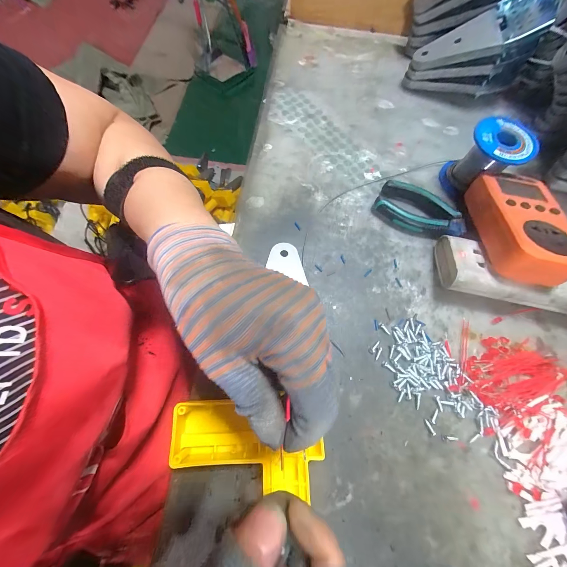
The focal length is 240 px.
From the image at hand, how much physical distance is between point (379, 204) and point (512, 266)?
5.39 inches

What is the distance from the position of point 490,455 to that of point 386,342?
0.123 metres

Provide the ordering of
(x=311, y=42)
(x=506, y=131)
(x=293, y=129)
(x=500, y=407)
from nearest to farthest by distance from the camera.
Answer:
(x=500, y=407)
(x=506, y=131)
(x=293, y=129)
(x=311, y=42)

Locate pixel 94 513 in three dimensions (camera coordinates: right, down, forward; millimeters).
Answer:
(-189, 230, 242)

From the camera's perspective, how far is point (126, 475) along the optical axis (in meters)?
0.260

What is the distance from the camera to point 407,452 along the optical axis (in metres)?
0.208

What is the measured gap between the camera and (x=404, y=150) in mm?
325

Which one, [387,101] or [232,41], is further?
[232,41]

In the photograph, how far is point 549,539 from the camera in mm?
190

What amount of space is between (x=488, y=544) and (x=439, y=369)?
0.429 ft

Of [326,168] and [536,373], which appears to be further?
[326,168]

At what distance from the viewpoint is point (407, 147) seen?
1.082ft

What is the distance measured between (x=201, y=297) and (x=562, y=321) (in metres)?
0.360

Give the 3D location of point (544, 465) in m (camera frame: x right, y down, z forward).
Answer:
(0.220, 0.153, 0.204)

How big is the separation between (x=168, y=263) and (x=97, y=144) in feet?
0.486

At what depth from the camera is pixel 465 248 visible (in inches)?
9.63

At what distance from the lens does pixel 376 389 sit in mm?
226

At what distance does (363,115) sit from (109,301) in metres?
0.391

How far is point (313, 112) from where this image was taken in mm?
343

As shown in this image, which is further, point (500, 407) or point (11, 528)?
point (500, 407)

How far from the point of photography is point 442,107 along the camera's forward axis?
0.355m

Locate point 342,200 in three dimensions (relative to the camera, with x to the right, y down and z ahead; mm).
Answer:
(71, -100, 294)

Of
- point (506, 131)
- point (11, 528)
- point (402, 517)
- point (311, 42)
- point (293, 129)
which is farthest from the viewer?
point (311, 42)
